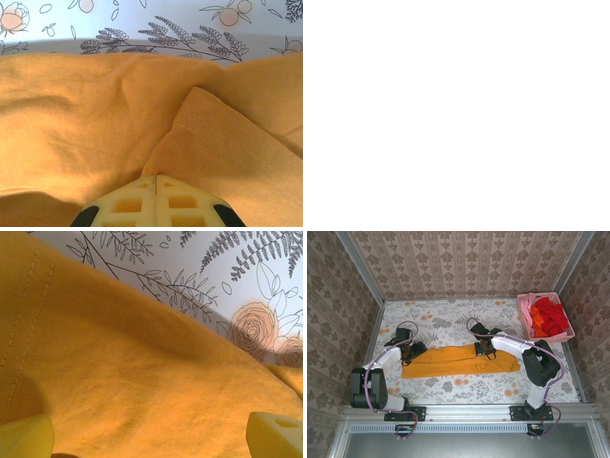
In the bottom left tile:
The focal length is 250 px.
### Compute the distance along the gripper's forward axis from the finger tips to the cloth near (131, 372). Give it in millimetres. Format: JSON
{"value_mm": 25}

